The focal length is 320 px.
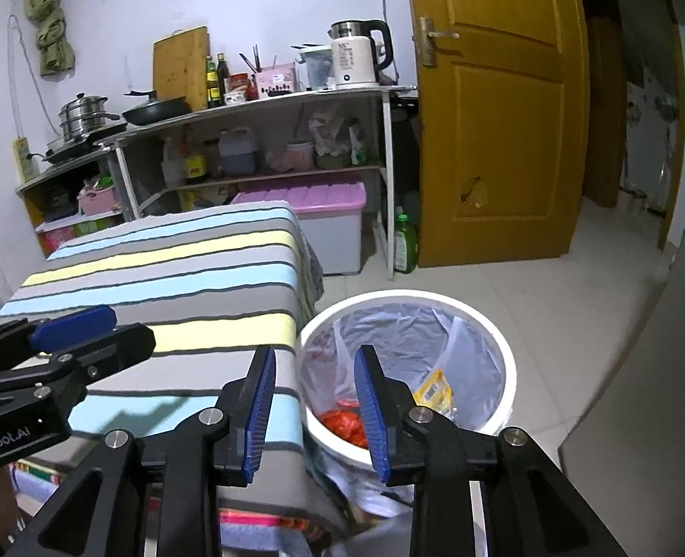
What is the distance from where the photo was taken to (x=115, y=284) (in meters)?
0.392

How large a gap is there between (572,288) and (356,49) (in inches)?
49.48

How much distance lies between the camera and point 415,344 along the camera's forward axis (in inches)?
17.29

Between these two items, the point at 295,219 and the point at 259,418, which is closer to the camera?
the point at 259,418

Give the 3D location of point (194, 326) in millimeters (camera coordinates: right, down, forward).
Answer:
(-157, 52, 311)

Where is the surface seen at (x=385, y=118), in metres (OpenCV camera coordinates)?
(0.146, -0.503, 0.915)

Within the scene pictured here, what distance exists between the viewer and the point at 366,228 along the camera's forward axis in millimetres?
1582

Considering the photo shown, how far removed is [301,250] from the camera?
57.0 centimetres

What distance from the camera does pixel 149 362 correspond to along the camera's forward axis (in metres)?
0.266

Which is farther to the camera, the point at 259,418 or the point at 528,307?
the point at 528,307

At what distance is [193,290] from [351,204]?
2.688ft

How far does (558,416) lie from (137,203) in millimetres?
1658

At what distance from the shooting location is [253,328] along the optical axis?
1.005 feet

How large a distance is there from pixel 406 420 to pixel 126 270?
50.3 centimetres

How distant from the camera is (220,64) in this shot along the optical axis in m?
1.115

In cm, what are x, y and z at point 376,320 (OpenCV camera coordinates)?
(4.6, 5.6, 42.4)

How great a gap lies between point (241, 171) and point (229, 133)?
0.181m

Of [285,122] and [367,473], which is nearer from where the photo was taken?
[367,473]

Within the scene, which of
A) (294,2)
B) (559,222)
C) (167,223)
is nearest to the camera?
(167,223)

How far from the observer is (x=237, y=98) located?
108.8 centimetres

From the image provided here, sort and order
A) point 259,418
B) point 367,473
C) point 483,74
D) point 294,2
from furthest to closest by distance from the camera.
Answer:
point 294,2, point 483,74, point 367,473, point 259,418

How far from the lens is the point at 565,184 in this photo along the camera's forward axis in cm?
112.1

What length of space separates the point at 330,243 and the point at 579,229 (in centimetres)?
161.3
